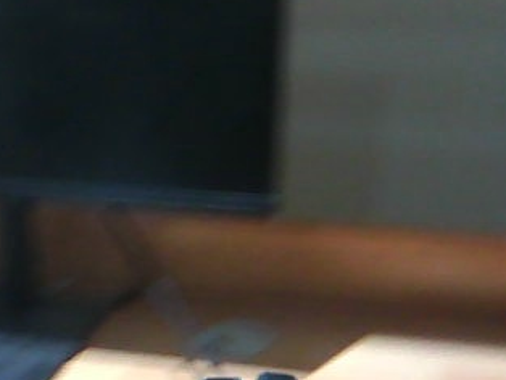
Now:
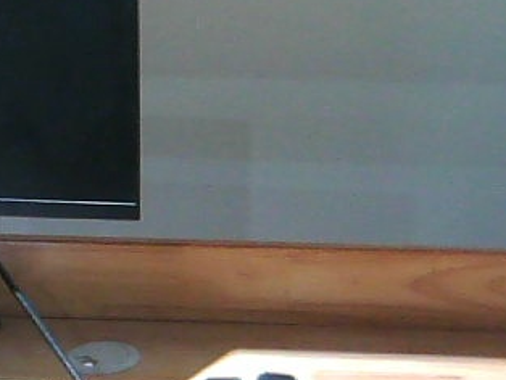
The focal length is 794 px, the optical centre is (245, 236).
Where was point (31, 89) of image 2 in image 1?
[174, 86]
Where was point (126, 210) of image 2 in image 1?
[264, 207]
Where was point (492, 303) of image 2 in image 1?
out of view
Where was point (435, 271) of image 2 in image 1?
out of view
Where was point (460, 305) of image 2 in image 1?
out of view
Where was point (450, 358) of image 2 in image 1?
out of view
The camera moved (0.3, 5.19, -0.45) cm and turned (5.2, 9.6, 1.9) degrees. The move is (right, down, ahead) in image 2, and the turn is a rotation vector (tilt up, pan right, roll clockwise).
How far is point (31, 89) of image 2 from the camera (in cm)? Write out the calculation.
In image 1: (174, 86)
Lens distortion: small
Corrected for the turn = (174, 86) rotated by (-5.2, -9.6, -1.9) degrees = (34, 161)
Disparity in y = 161 - 89 = 72 px
Pixels from centre = 161 - 236 = -75 px
Depth = (focal length * move down - pixels from centre * move ahead) / disparity = (794 * 5.19 - (-75) * (-0.45)) / 72 = (4120.86 - 33.75) / 72 = 4087.11 / 72 = 56.8 cm
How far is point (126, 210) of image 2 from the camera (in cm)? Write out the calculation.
In image 1: (264, 207)
Lens distortion: small
Corrected for the turn = (264, 207) rotated by (-5.2, -9.6, -1.9) degrees = (130, 281)
Disparity in y = 281 - 210 = 71 px
Pixels from centre = 281 - 236 = 45 px
Depth = (focal length * move down - pixels from centre * move ahead) / disparity = (794 * 5.19 - 45 * (-0.45)) / 71 = (4120.86 - (-20.25)) / 71 = 4141.11 / 71 = 58.3 cm
